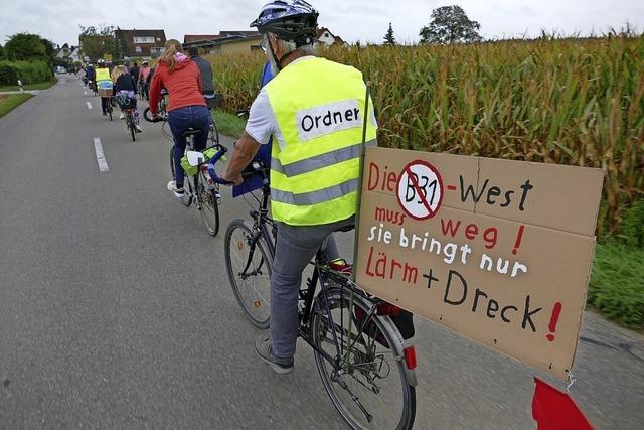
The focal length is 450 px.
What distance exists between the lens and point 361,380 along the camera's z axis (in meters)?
2.46

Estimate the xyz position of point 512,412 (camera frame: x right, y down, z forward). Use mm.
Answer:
(1028, 1064, 2449)

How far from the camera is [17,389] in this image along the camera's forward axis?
9.16 feet

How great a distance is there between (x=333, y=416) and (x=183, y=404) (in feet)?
2.85

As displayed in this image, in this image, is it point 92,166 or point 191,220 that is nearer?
point 191,220

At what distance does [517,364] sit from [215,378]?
191 centimetres

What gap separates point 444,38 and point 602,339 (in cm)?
602

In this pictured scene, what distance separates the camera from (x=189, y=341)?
3.23 m

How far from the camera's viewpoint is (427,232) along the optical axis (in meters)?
1.79

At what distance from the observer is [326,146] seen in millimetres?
2037

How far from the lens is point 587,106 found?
14.4 feet

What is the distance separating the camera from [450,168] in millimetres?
1657

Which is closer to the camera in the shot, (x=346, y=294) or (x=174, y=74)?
(x=346, y=294)

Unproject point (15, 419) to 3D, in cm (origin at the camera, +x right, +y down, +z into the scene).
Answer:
(-172, 114, 254)

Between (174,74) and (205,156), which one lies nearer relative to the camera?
(205,156)

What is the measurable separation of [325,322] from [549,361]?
126cm

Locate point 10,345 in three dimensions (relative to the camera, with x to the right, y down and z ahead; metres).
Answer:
(-2.23, 0.94, 3.25)

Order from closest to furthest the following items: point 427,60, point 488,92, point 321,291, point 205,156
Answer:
point 321,291 → point 205,156 → point 488,92 → point 427,60

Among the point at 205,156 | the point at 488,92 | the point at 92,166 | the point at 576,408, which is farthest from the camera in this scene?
the point at 92,166

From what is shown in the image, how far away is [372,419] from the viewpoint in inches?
93.8

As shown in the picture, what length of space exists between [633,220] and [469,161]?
11.0 feet

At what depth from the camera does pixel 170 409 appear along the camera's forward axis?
2.57 metres

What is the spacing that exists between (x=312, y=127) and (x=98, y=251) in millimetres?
3805
